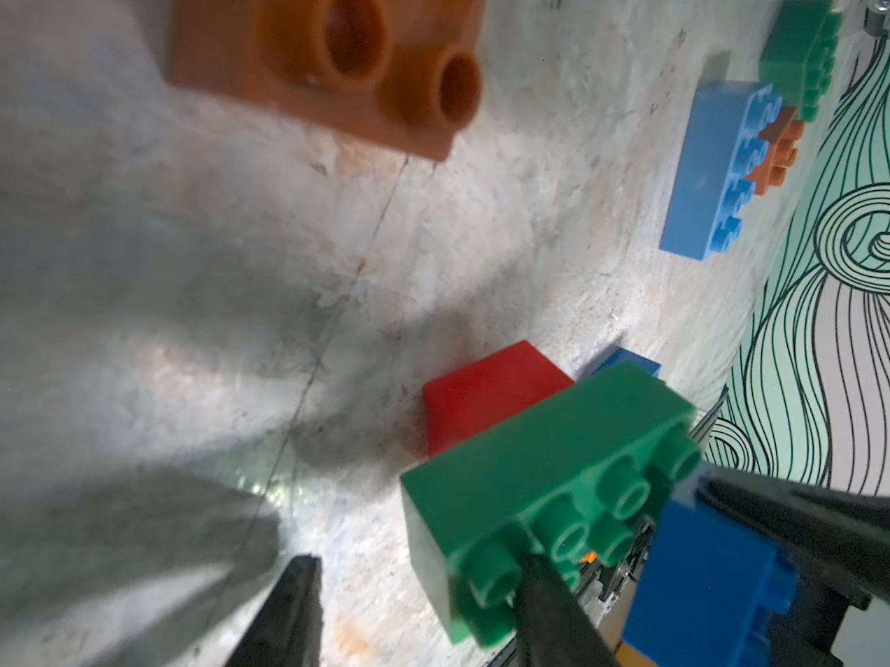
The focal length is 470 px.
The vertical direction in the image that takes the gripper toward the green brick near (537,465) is up.
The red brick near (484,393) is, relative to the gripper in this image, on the right.
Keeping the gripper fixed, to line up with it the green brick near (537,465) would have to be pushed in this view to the left.
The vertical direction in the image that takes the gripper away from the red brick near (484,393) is down.
